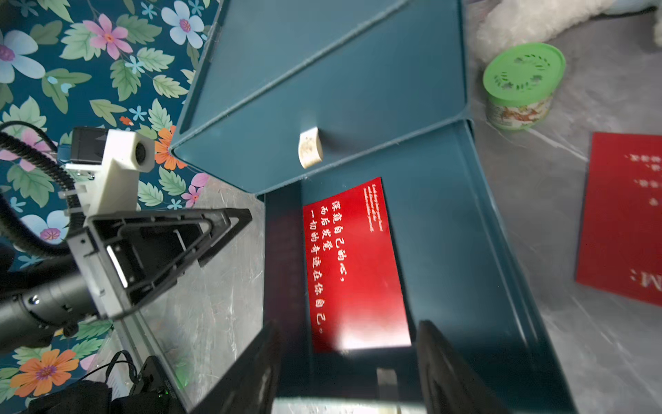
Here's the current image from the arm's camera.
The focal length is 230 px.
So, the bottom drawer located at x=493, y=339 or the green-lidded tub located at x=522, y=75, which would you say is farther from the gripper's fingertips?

The green-lidded tub

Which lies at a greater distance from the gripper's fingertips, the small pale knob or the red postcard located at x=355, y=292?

The red postcard

